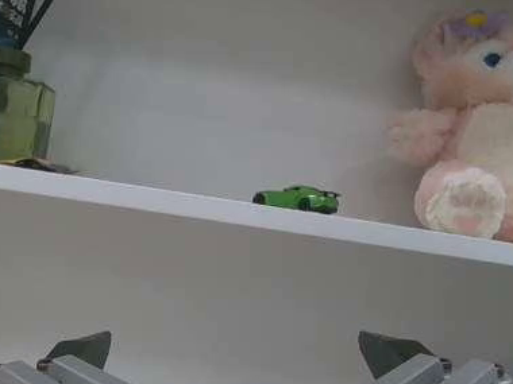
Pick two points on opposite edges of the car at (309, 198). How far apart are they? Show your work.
True size ≈ 7.6 cm
Edges: (258, 191), (338, 203)
Size in the image = √((338 − 258)² + (203 − 191)²) = 81 px
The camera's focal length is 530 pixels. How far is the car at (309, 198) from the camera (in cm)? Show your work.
Distance from the camera = focal length × true size / size in the image = 530 × 7.6 / 81 = 49.7 cm
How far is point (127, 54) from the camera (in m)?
0.640
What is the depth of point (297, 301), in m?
0.666
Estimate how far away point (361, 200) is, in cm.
66.6
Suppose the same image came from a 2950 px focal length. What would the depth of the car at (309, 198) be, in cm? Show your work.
Distance from the camera = focal length × true size / size in the image = 2950 × 7.6 / 81 = 276.8 cm
